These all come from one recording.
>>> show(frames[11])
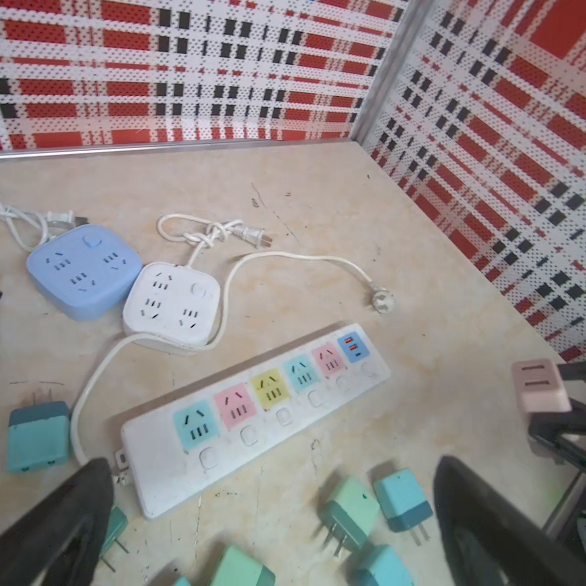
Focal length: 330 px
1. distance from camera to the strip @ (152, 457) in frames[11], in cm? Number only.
28.5
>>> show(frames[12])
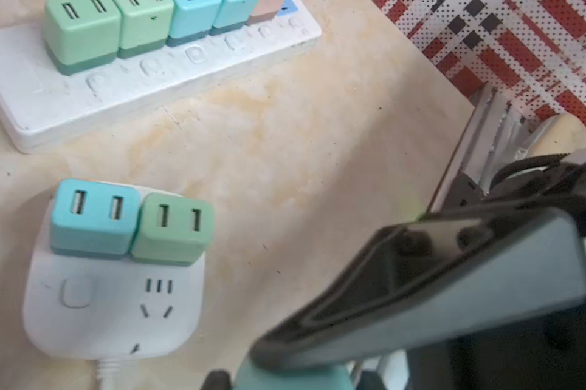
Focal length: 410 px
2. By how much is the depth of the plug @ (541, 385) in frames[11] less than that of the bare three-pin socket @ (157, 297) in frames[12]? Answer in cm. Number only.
4.3
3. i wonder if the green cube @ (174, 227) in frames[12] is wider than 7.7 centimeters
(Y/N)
N.
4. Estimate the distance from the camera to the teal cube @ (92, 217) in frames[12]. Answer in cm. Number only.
20.8
